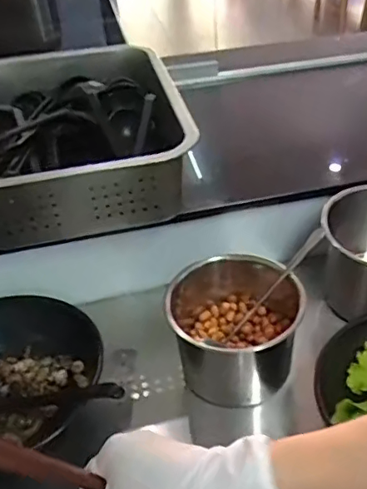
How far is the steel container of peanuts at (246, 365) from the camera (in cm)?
57.8
